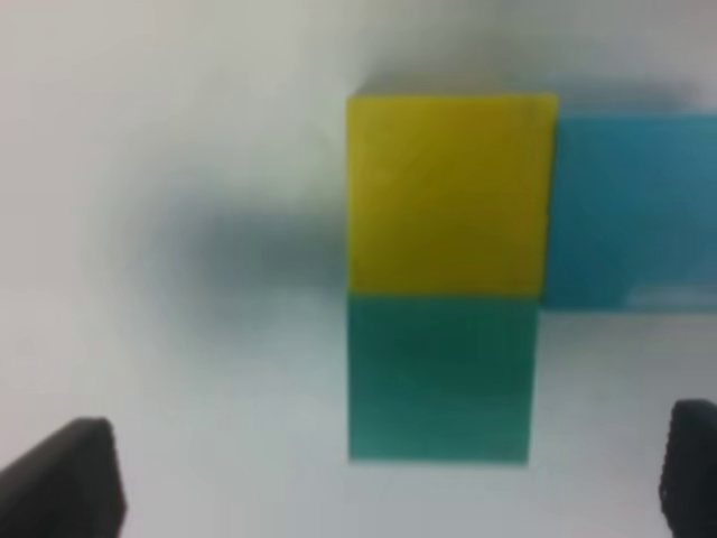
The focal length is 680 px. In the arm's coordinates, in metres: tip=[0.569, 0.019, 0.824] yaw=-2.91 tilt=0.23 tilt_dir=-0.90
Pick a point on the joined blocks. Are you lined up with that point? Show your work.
Joined blocks: pixel (448, 281)
Where the gripper would land: (379, 394)
Offset right in the picture ≈ 0.013 m
Offset up in the picture ≈ 0.025 m
Picture right, in the arm's axes = (cos(yaw), sin(yaw)) = (cos(-2.91), sin(-2.91)) = (-0.973, -0.230)
Picture up, in the arm's axes = (-sin(yaw), cos(yaw)) = (0.230, -0.973)
Move = offset right × picture right + offset up × picture up = 0.013 × (-0.973, -0.230) + 0.025 × (0.230, -0.973) = (-0.007, -0.027) m
New position = tip + move = (0.569, 0.019) + (-0.007, -0.027) = (0.562, -0.008) m
Length of the move = √((-0.007)² + (-0.027)²) = 0.028 m
Lined up (within 0.02 m)? 0.028 ≥ 0.02, so no
